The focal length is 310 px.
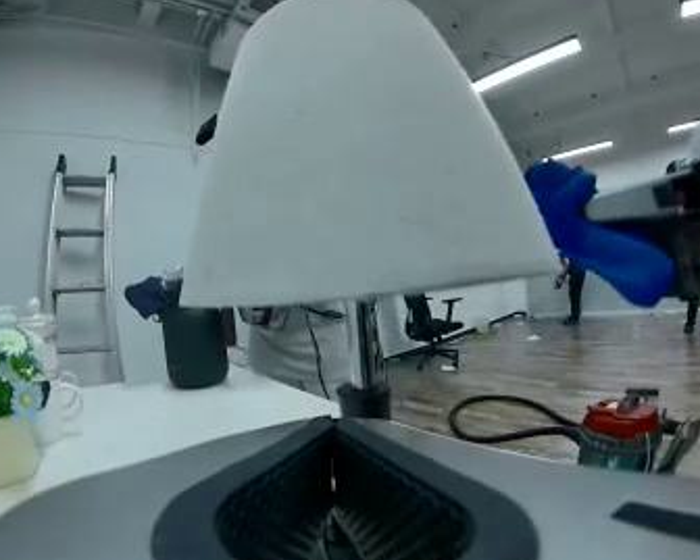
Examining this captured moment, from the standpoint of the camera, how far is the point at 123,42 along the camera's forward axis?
5.767ft

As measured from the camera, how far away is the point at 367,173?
98 mm

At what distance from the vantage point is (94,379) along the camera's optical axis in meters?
1.678

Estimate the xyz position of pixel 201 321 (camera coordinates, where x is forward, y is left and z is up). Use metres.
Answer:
(0.603, 0.304, -0.088)

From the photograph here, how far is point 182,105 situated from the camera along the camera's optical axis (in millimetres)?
2154

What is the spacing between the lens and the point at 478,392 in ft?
8.101

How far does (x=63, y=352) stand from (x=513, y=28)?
493.0cm

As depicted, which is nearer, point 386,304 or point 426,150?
point 426,150

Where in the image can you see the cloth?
[607,242]

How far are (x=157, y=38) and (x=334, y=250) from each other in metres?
3.073

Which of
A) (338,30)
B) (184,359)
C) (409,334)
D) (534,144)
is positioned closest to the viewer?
(338,30)

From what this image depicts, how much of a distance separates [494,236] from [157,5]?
3.021 metres

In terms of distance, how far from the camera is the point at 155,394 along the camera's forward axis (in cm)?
56.0

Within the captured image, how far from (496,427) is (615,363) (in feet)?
5.703

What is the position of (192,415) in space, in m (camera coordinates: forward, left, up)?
(0.475, 0.262, -0.232)

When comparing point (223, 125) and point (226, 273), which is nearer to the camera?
point (226, 273)

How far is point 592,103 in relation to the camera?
407.7 centimetres

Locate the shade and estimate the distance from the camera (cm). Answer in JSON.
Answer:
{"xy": [365, 163], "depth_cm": 9.9}

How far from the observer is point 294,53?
4.70 inches
